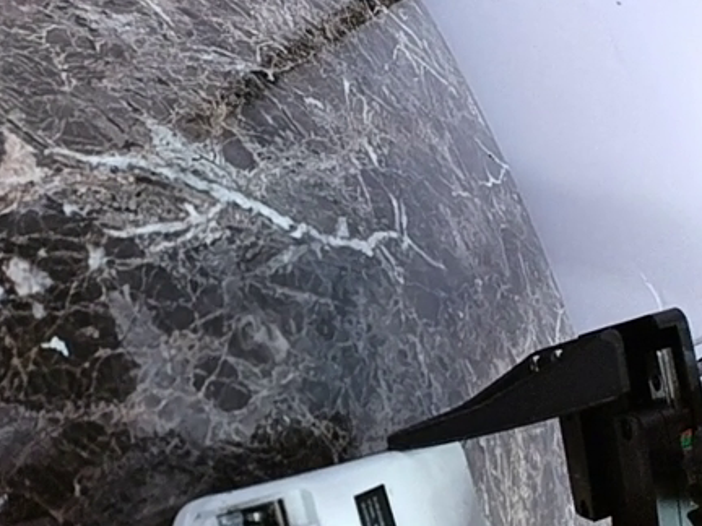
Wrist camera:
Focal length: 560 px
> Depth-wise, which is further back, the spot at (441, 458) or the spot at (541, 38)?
the spot at (541, 38)
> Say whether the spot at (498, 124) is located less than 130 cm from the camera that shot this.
yep
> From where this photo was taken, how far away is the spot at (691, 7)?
57.8 cm
